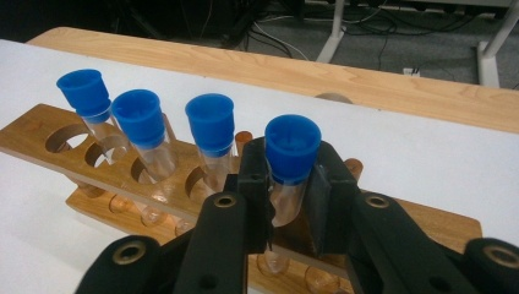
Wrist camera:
Q1. Which way, right or left, should the wooden tube rack located at (34, 136) be shifted to be centred horizontally in the image?
A1. Right.

Q2. Is the blue cap located at (293, 132) too wide to grasp if the fingers open to 28mm?
A2. No.

Q3. which direction does the blue cap located at (293, 132) need to be dragged to reach the wooden tube rack located at (34, 136), right or left?
A3. Left.

Q4. Which way, closer to the camera or farther from it, must the blue cap located at (293, 132) be carried to arrive at the wooden tube rack located at (34, 136)?
A4. Farther.

